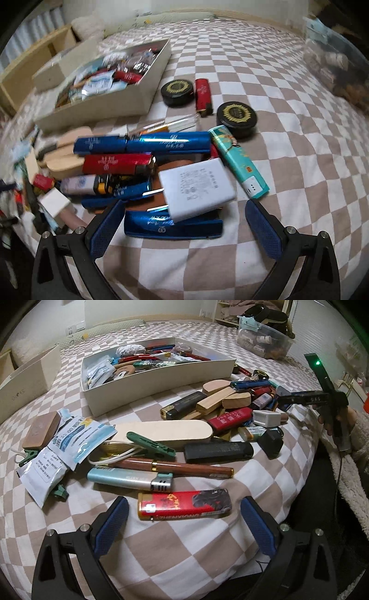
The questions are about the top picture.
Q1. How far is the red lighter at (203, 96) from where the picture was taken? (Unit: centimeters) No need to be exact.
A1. about 18cm

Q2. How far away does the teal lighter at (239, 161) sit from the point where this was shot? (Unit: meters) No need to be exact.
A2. about 0.12m

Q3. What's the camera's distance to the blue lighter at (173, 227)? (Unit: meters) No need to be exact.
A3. about 0.10m

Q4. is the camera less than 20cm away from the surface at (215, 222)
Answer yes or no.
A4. yes

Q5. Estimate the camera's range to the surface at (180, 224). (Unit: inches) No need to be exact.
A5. about 4in

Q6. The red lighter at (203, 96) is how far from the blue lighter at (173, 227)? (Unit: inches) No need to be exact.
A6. about 6in

